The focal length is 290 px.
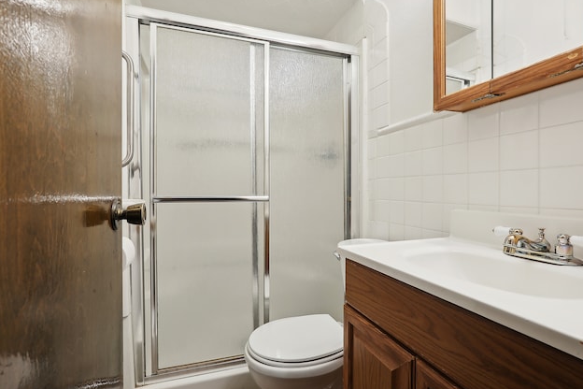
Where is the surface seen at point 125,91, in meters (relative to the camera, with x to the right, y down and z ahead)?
(-0.75, -0.47, 1.34)

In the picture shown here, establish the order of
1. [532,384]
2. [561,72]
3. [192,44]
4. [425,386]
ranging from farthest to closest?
[192,44] → [561,72] → [425,386] → [532,384]

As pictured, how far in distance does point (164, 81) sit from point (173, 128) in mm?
230

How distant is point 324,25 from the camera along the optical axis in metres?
2.06

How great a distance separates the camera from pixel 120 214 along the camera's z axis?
0.56 m

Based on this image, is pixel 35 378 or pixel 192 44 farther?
pixel 192 44

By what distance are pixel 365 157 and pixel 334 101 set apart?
400mm

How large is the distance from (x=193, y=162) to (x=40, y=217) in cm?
123

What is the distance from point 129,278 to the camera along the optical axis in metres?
1.31

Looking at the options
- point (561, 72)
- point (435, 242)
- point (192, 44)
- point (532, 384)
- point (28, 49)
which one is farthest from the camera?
point (192, 44)

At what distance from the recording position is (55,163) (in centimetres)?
34

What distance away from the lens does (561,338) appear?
374mm

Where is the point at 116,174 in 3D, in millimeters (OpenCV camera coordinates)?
(-341, -39, 573)

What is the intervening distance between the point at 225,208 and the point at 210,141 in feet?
1.16

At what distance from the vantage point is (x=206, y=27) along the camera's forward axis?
149 centimetres

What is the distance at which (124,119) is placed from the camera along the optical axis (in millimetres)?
1337

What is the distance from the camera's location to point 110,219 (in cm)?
54

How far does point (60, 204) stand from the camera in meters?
0.35

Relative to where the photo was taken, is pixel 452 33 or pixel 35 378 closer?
pixel 35 378

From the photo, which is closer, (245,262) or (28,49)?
(28,49)

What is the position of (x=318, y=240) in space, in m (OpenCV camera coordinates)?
(0.16, 0.27, 1.74)

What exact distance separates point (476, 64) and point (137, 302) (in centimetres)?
169

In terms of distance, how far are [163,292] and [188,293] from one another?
0.12m
